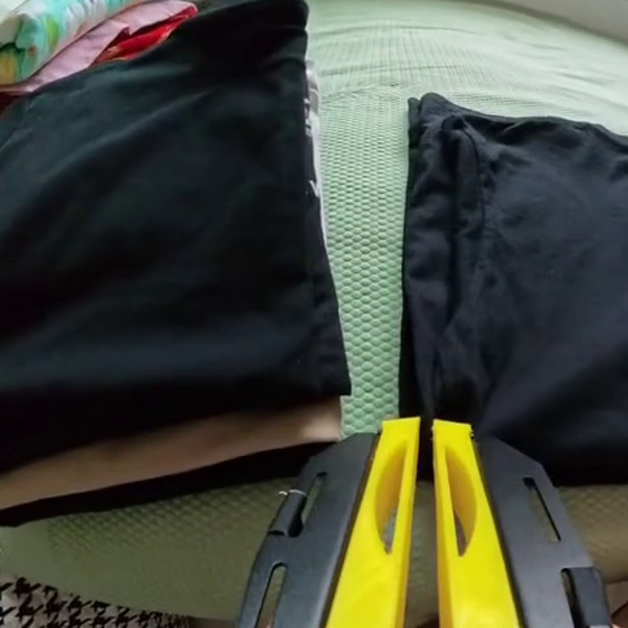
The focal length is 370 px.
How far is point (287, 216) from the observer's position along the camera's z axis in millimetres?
257

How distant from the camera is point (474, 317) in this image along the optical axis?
0.294 meters

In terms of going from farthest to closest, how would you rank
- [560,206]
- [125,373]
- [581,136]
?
[581,136] > [560,206] > [125,373]

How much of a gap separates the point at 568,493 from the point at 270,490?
233 mm

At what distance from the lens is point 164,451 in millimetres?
222

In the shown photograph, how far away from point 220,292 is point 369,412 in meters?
0.137

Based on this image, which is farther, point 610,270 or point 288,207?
point 610,270

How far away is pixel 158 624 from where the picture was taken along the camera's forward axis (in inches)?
19.17

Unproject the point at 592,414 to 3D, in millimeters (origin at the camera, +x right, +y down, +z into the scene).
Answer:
(211, 65, 218)

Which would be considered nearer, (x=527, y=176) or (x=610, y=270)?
(x=610, y=270)

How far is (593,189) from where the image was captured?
362 millimetres

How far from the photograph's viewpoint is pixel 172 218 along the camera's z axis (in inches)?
9.47

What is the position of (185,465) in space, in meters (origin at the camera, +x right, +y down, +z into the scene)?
(-0.088, 0.090, 0.223)

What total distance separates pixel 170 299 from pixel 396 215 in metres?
0.235

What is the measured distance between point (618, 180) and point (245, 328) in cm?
47.3

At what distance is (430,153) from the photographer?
0.388 m

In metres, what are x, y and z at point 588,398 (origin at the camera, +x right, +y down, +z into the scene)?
(0.210, 0.053, 0.225)

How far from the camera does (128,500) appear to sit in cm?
23.1

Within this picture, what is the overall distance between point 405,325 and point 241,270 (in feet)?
0.453

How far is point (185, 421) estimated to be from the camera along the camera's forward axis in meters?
0.222

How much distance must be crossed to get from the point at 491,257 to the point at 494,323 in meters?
0.074

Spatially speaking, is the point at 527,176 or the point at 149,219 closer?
the point at 149,219

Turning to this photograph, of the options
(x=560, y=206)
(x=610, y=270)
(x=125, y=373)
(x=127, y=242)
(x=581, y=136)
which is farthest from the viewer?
(x=581, y=136)
